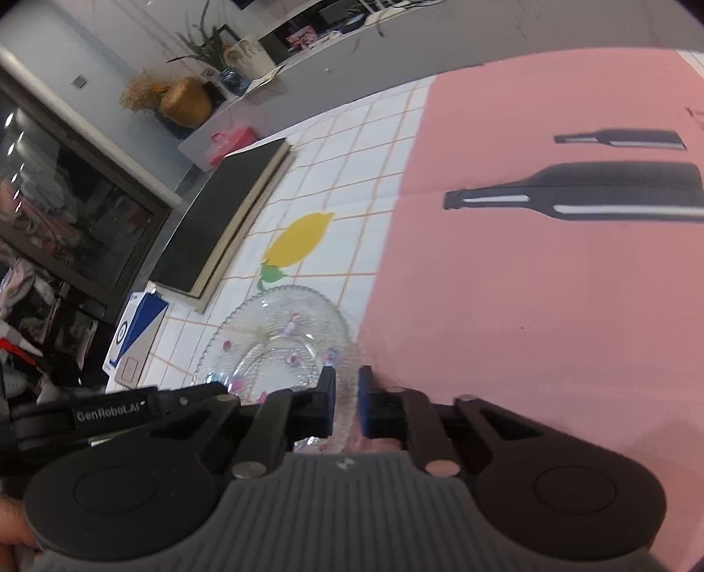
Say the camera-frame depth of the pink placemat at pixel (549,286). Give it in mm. 137
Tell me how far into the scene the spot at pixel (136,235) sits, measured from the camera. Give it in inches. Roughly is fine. 88
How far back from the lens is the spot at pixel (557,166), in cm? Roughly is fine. 16
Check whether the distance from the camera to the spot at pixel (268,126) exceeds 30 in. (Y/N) Y.
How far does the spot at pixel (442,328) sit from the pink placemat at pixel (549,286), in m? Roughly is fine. 0.06
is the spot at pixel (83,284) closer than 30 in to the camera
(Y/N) N.
